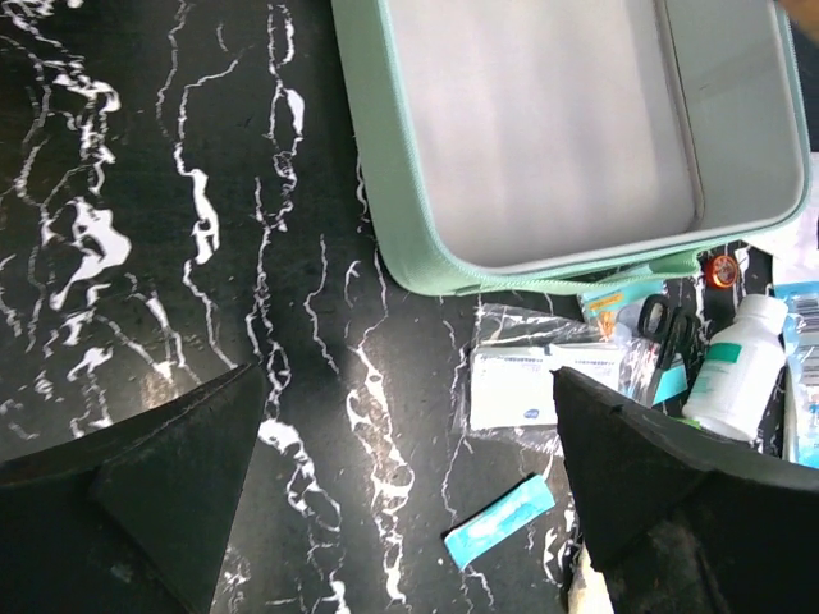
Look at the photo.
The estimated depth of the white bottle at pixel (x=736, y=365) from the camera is 329 millimetres.
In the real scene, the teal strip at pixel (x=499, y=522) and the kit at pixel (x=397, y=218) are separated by 201 millimetres, point to point.
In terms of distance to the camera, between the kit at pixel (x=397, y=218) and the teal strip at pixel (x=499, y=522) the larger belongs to the teal strip.
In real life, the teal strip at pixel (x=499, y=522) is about 76 millimetres long.
